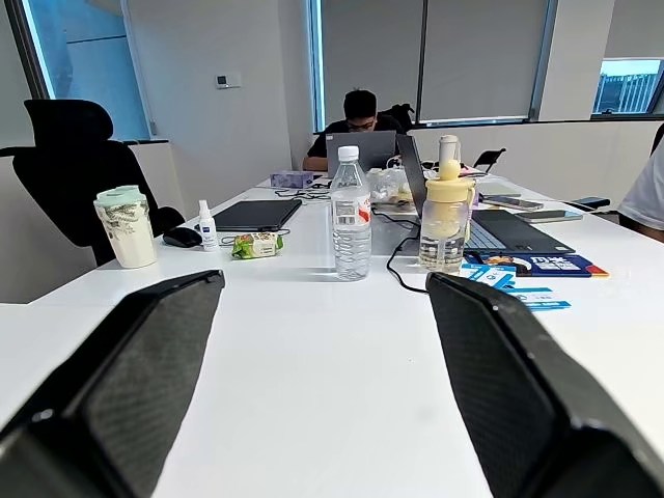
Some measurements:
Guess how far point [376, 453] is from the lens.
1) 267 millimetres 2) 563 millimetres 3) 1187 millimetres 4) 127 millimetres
1)
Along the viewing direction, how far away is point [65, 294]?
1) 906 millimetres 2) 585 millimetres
2)
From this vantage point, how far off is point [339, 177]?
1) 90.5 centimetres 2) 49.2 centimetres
2)
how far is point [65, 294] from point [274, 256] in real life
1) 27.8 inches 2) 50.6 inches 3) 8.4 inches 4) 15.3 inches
4)
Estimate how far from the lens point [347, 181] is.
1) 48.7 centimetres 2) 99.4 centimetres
1)
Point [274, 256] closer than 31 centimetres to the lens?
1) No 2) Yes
1)
